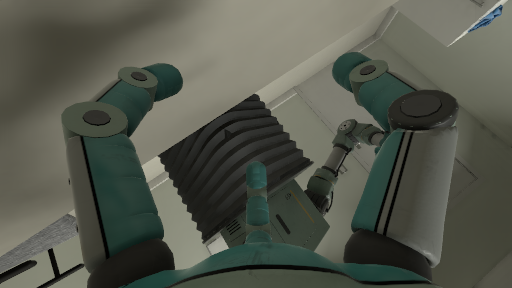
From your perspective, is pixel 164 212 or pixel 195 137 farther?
pixel 164 212

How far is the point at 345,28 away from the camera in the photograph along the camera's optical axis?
0.467 meters

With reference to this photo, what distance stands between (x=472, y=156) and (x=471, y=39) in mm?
1185

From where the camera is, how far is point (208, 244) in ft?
6.428

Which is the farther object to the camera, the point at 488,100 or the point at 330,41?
the point at 488,100

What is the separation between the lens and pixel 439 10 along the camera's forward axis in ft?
5.126

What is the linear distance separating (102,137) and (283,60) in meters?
0.417

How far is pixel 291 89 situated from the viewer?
7.951 feet

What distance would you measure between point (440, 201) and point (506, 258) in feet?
9.852

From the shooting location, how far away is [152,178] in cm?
219.0

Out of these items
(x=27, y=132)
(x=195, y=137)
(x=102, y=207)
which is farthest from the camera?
(x=195, y=137)

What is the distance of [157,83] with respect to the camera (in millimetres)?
94

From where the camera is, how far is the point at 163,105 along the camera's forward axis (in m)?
0.318

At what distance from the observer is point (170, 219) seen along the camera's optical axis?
207.5cm

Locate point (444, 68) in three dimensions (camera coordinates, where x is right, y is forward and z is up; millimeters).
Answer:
(2122, 2148, 850)

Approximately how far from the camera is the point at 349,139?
0.825m

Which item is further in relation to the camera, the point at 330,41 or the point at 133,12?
the point at 330,41

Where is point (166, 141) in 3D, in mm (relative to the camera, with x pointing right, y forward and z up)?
(-191, 407, 5)

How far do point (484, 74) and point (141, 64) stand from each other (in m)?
2.980

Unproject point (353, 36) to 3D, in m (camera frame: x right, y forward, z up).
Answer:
(1.166, 2.282, 1.286)

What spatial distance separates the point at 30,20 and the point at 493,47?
2930 millimetres

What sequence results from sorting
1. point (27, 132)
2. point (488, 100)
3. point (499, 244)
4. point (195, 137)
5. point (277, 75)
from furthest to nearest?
point (488, 100) → point (499, 244) → point (195, 137) → point (277, 75) → point (27, 132)

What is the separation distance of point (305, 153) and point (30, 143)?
2126mm
